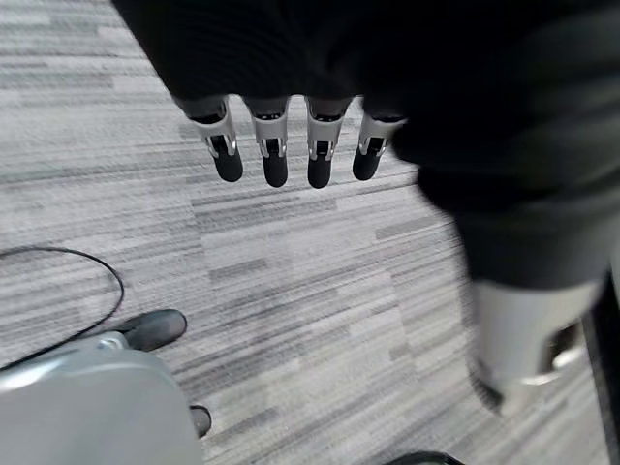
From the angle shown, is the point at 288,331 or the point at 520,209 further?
the point at 288,331

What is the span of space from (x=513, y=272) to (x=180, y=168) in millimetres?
707

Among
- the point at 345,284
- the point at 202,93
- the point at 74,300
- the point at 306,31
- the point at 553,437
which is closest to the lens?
the point at 306,31

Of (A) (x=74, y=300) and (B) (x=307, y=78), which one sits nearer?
(B) (x=307, y=78)

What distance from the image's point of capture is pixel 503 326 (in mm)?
106

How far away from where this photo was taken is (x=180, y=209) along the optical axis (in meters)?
0.66

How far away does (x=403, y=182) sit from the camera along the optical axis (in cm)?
97.1

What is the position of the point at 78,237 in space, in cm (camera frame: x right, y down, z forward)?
(-44.6, -2.4, 57.6)

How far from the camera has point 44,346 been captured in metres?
0.53

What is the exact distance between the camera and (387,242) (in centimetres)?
91.7

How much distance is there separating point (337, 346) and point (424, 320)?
32.1 centimetres

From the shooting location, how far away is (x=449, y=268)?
1023 millimetres

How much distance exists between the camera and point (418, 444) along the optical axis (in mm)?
899

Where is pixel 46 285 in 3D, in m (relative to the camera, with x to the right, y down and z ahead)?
(-0.477, 0.062, 0.542)

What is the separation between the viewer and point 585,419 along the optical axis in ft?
4.20

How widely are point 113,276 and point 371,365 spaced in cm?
66.5

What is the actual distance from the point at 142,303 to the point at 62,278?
13.8 centimetres
